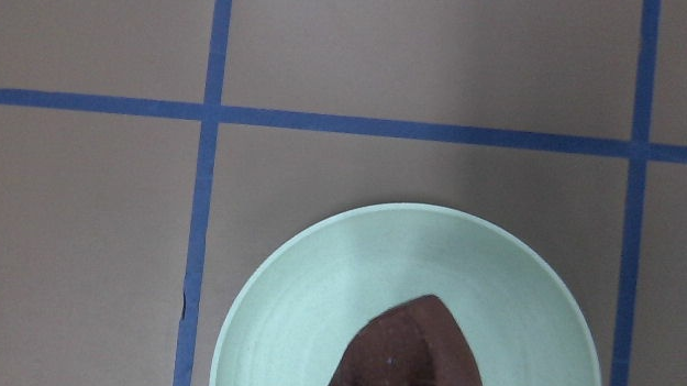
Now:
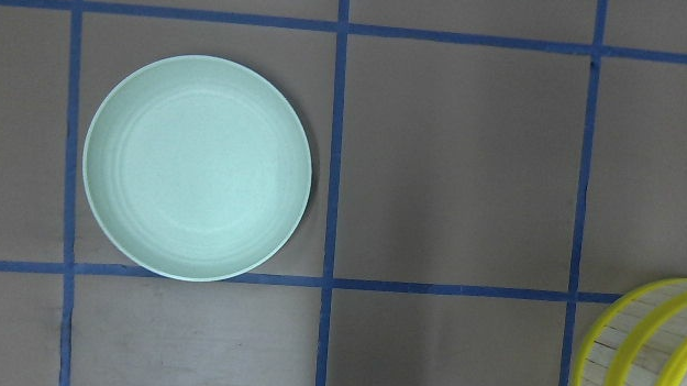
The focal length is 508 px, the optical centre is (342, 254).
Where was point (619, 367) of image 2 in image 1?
out of view
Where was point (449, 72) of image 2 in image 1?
out of view
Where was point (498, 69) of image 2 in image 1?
out of view
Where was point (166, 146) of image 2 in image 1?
[339, 342]
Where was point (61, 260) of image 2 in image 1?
out of view
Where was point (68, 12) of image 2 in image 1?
[195, 124]
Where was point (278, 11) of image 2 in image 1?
[531, 124]
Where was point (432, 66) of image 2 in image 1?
out of view
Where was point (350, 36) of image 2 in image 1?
[651, 164]
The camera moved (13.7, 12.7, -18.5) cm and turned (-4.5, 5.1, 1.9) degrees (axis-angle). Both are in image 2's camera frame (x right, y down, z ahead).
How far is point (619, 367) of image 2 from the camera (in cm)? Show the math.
Match in image 1: out of view, so can't triangulate
Depth by eye ≈ 43.9 cm
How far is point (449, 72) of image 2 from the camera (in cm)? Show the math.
Match in image 1: out of view, so can't triangulate
Depth by eye ≈ 48.4 cm
